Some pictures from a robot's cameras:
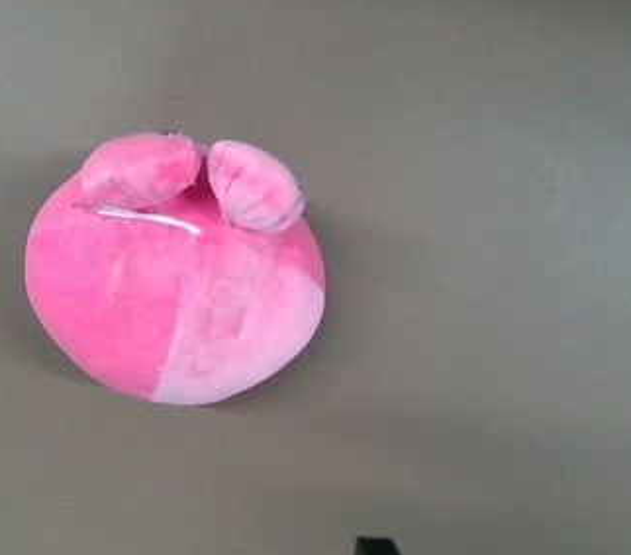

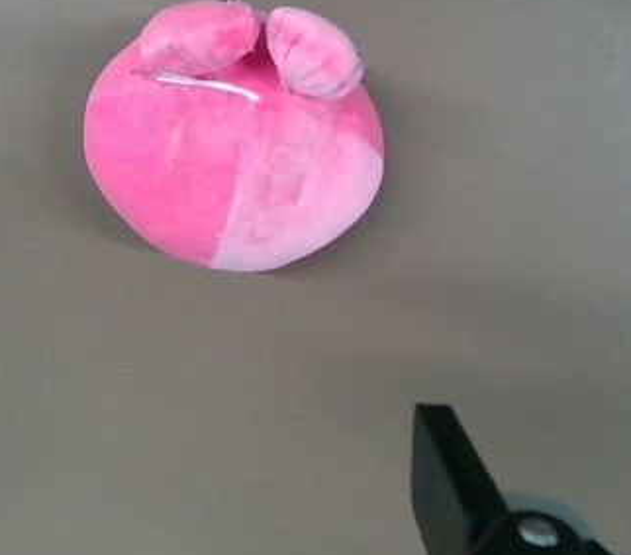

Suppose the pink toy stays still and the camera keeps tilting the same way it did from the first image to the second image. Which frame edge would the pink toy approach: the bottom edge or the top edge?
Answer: the top edge
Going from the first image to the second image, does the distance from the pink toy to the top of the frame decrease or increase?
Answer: decrease
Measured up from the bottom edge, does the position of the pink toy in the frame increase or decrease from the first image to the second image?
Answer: increase
